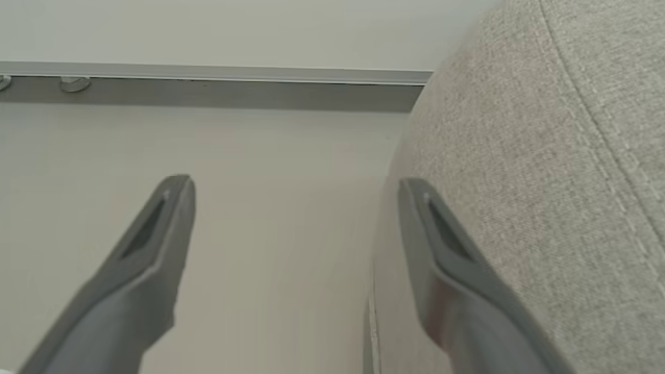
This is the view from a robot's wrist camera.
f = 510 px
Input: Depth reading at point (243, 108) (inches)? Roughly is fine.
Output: 25
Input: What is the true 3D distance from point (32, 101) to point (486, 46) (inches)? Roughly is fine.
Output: 24
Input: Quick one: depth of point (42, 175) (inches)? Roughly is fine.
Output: 21
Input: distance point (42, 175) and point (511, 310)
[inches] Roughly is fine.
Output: 23
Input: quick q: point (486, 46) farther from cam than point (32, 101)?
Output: Nope.
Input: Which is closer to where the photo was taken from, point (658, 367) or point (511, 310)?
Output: point (511, 310)
